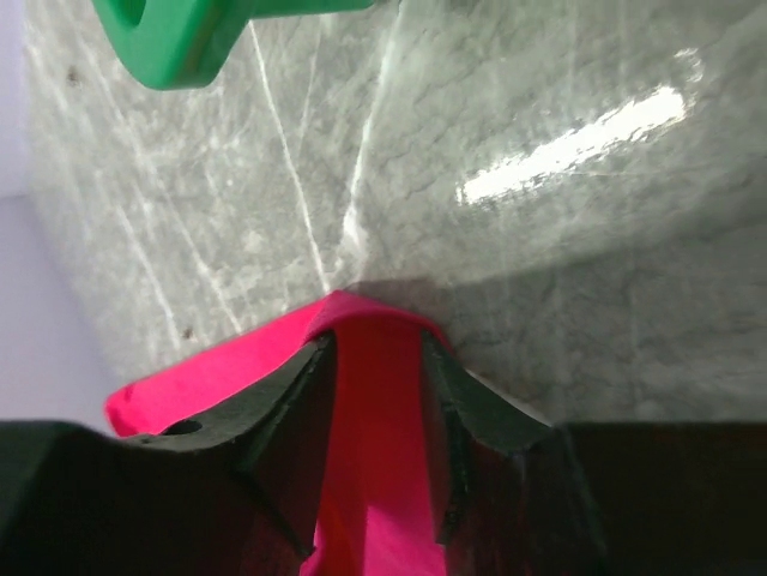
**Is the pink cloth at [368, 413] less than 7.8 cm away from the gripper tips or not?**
yep

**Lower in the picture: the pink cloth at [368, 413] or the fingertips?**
the pink cloth at [368, 413]

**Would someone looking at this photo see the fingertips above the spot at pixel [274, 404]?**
yep

